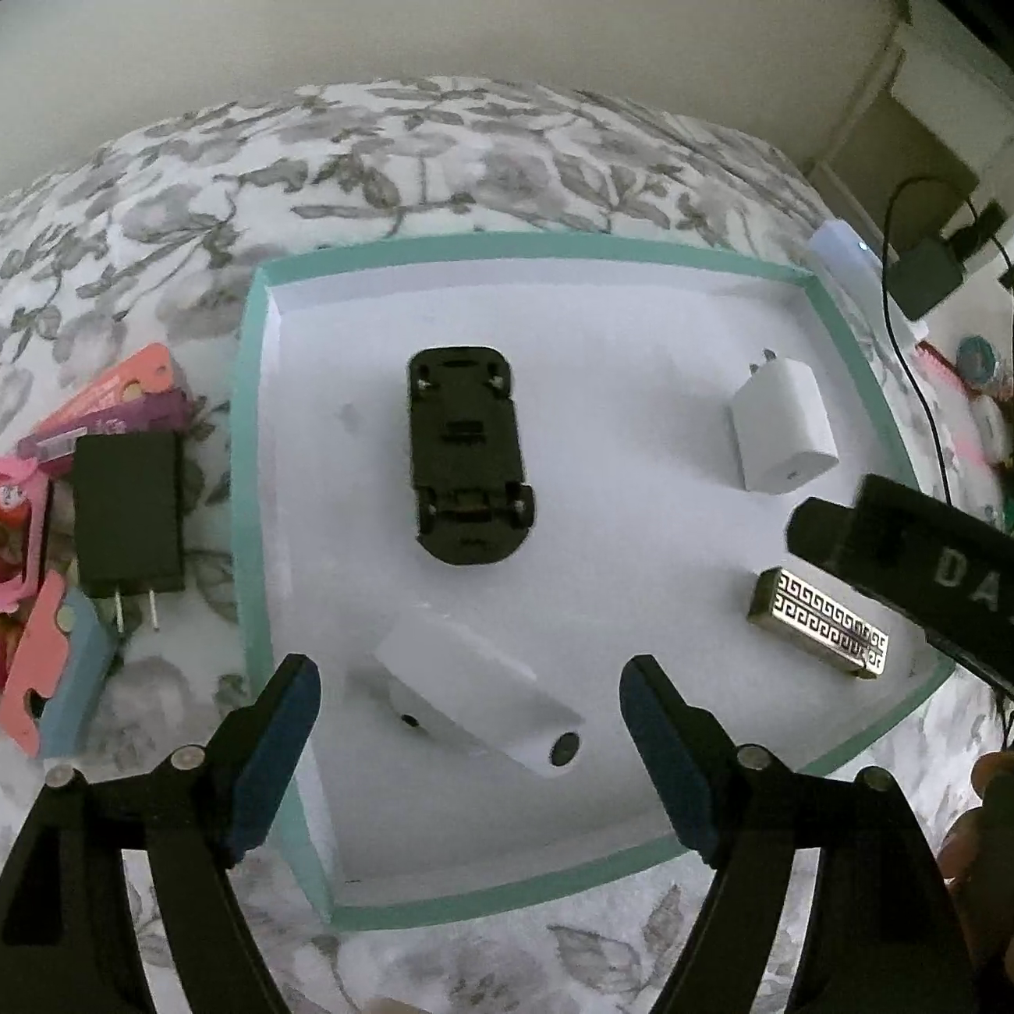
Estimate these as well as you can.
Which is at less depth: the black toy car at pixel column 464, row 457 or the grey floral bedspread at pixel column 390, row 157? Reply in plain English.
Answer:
The black toy car is closer to the camera.
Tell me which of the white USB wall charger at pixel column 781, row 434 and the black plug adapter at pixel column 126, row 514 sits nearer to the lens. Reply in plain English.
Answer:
The black plug adapter.
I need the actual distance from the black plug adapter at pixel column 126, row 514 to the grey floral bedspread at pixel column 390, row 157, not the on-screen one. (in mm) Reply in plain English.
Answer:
Close to 238 millimeters.
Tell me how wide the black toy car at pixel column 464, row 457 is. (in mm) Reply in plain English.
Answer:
Close to 34 millimeters.
